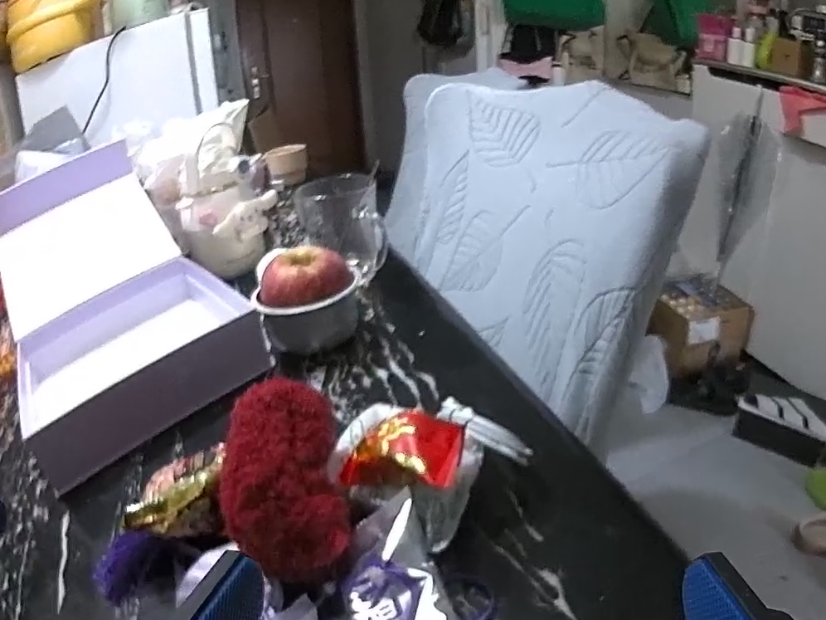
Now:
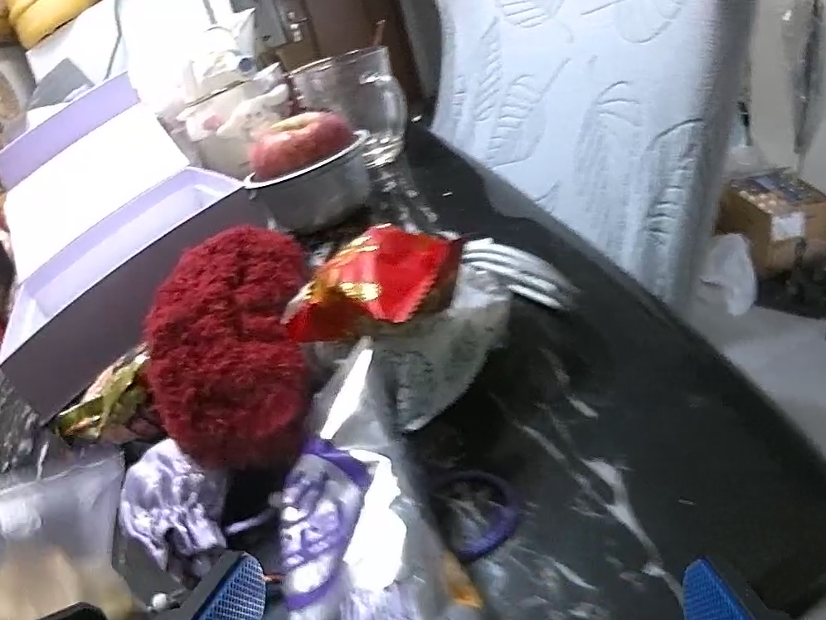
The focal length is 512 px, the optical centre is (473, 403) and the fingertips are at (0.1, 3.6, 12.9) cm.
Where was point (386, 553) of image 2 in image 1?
out of view
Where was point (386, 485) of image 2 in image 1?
[431, 591]
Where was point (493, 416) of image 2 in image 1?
[473, 536]
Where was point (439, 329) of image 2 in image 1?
[448, 482]
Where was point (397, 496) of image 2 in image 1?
[438, 598]
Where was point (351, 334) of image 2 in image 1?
[384, 482]
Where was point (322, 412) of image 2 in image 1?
[369, 539]
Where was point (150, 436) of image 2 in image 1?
[208, 534]
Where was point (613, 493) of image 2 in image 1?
[556, 592]
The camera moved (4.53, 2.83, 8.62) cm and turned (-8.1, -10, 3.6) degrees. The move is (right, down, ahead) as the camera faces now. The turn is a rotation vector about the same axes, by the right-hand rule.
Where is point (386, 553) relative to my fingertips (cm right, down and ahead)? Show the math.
In image 1: out of view, so can't triangulate
Depth: about 11.8 cm
Right of the camera: about -2.1 cm
Down from the camera: about 3.6 cm
From the fingertips = (right, down, depth) - fingertips = (-2.1, 3.6, 11.8) - (0.1, 3.6, 12.9) = (-2.2, 0.0, -1.1) cm
Would the fingertips close on that exact spot? maybe
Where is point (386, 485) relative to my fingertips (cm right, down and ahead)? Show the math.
In image 1: (431, 591)
Lens distortion: small
With the camera's turn undone = (431, 591) rotated by (8.1, 10, -3.6) degrees = (530, 512)
Parallax in x = 530 - 386 = 144 px
Pixels from centre = 530 - 473 = 57 px
Depth = (focal length * move right - pixels from centre * move ahead) / parallax = (512 * 4.53 - 57 * 8.62) / 144 = (2319.36 - 491.34) / 144 = 1828.02 / 144 = 12.7 cm
Right of the camera = (x - centre x) * depth / focal length = (386 - 473) * 12.7 / 512 = -2.2 cm
Down from the camera = (y - centre y) * depth / focal length = (485 - 403) * 12.7 / 512 = 2.0 cm
From the fingertips = (right, down, depth) - fingertips = (-2.2, 2.0, 12.7) - (0.1, 3.6, 12.9) = (-2.3, -1.6, -0.2) cm
Would the fingertips close on that exact spot? maybe
